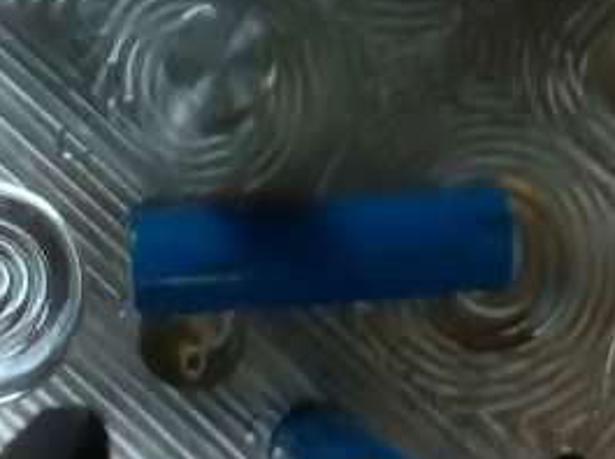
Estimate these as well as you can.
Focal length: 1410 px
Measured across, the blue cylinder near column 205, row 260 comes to 1.7 cm.
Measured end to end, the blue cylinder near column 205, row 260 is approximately 6.4 cm.
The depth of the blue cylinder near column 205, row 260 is 23.0 cm.
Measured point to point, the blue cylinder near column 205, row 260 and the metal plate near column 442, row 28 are 6.3 cm apart.
